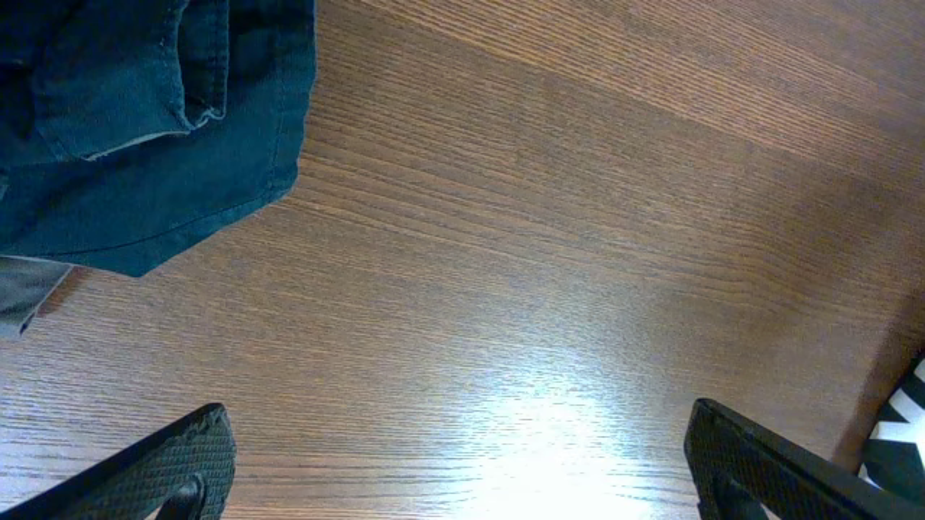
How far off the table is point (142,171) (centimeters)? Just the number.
7.3

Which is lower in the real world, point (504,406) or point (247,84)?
point (504,406)

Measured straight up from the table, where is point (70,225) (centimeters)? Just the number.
7.1

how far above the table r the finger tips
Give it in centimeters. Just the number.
17.0

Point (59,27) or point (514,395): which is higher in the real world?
point (59,27)

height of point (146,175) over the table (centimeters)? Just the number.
7.2

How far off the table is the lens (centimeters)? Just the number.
25.1

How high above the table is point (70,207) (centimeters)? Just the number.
7.3

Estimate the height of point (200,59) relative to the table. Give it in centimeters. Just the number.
6.7

